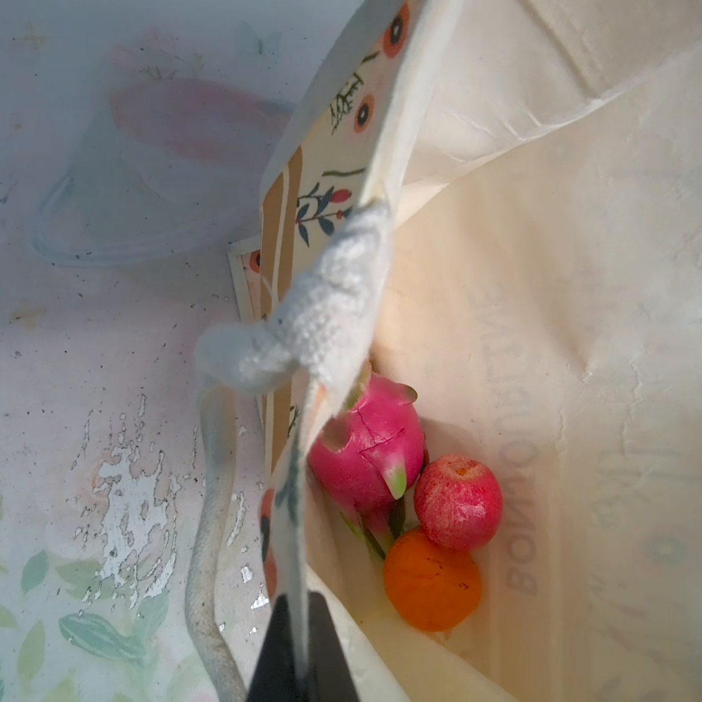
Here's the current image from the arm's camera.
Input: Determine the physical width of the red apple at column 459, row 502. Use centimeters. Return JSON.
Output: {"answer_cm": 5.3}
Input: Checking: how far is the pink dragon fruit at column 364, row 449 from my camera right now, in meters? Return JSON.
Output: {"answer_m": 0.245}
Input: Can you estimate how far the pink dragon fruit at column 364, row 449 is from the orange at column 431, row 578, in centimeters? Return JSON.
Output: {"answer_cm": 8.0}
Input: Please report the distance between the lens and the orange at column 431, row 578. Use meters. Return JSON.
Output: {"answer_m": 0.234}
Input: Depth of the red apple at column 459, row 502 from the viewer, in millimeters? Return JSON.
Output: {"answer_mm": 240}
